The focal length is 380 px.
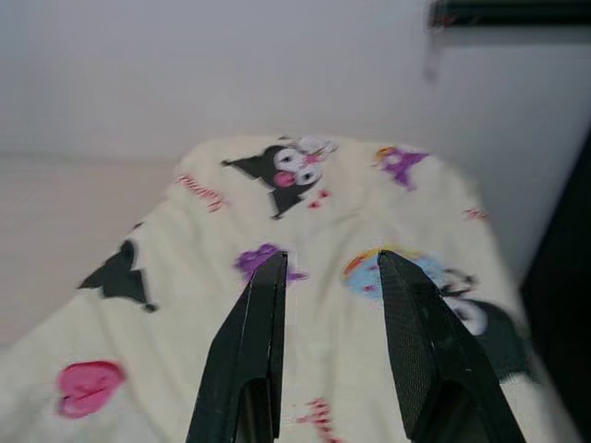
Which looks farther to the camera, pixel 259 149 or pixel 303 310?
pixel 259 149

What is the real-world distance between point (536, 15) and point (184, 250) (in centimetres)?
86.1

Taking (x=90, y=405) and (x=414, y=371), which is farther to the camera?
(x=90, y=405)

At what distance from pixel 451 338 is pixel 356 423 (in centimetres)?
37.2

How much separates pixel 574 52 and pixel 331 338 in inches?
32.93

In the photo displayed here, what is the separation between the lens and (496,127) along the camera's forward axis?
898mm

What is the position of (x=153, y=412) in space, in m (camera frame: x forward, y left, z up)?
(0.389, 0.149, -0.203)

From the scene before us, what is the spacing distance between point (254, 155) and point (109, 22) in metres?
0.451

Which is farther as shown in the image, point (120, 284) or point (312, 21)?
point (312, 21)

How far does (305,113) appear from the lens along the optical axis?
92.0 cm

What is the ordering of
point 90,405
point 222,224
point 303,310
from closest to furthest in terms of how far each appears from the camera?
point 90,405 < point 303,310 < point 222,224

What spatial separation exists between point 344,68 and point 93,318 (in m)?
0.714

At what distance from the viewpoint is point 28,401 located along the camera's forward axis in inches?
15.24

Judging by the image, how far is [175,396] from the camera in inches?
16.01

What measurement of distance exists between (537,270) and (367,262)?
2.434 feet

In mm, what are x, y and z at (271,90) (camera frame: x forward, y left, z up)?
(898, 62, 306)

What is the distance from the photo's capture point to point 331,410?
402 millimetres

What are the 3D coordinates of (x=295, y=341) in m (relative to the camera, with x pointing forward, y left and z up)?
(0.476, 0.001, -0.157)

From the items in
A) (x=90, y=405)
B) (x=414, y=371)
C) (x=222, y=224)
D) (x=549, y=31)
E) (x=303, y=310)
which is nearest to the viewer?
(x=414, y=371)

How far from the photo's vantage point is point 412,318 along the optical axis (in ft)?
0.270

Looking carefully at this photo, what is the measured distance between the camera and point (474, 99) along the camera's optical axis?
871mm

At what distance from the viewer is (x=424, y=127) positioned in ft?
2.998

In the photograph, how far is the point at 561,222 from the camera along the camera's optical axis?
956mm
